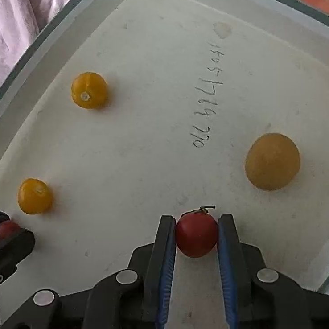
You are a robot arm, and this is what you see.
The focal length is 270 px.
### For a two-finger grasp, how wide is the dull yellow-green fruit at pixel column 272, row 161?
24 mm

### From the stemmed red tomato at pixel column 196, row 234, how far is the dull yellow-green fruit at pixel column 272, row 161?
A. 82 mm B. 24 mm C. 44 mm D. 153 mm
C

### From where this photo was taken, how far away is the dull yellow-green fruit at pixel column 272, row 161?
A. 169 mm B. 112 mm
B

